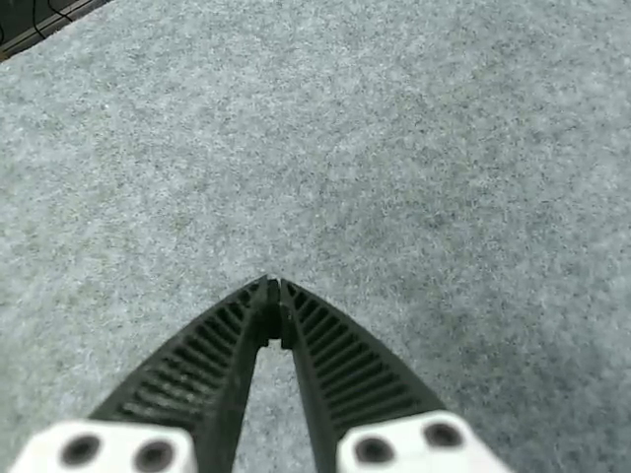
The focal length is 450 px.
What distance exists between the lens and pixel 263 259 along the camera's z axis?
0.618ft

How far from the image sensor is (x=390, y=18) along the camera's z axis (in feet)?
0.709

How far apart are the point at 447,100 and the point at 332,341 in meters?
0.138

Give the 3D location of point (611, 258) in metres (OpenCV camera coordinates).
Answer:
(0.115, 0.011, 0.171)

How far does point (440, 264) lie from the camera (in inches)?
7.04

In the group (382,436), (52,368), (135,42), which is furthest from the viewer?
(135,42)

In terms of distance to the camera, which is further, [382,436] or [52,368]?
[52,368]

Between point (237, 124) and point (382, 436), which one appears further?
point (237, 124)

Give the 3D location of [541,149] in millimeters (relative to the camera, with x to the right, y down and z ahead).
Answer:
(97, -34, 188)

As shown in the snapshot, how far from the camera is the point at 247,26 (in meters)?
0.225

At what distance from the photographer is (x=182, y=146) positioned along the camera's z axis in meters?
0.209

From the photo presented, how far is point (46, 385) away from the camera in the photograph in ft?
0.600

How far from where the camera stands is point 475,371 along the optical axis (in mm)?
165

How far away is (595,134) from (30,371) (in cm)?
25.3

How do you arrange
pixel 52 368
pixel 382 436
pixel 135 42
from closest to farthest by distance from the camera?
pixel 382 436 → pixel 52 368 → pixel 135 42

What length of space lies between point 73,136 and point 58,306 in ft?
0.271

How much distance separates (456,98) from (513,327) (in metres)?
0.101

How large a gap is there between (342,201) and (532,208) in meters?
0.077

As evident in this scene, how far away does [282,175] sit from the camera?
0.199m

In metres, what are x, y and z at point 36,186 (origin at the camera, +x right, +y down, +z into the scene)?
(-0.129, -0.020, 0.212)

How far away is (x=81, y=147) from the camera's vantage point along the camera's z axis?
0.708 feet

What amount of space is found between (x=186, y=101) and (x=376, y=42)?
9.5 centimetres
